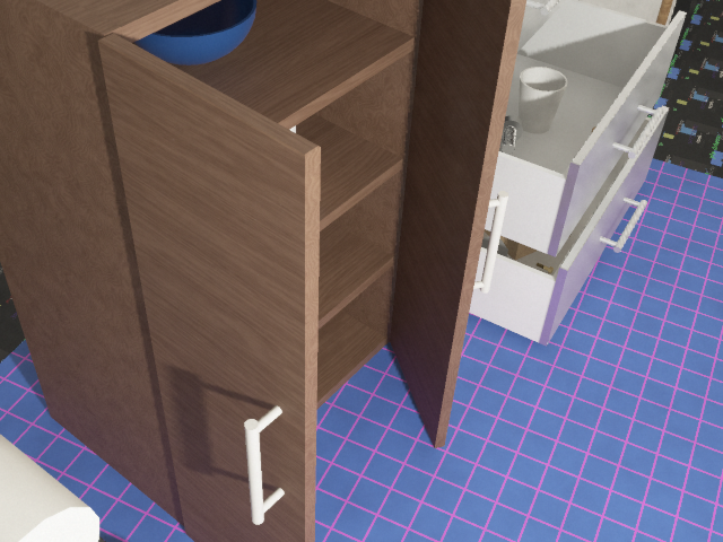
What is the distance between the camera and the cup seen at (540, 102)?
133.6 centimeters
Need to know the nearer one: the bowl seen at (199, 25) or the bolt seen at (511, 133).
the bowl
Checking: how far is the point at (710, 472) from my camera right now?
115.6 centimeters
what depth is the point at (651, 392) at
124.9 centimeters
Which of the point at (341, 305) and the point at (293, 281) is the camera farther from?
the point at (341, 305)
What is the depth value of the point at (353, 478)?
112.6 centimeters
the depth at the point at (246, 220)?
60.2 centimeters
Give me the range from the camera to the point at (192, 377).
80.1 centimeters
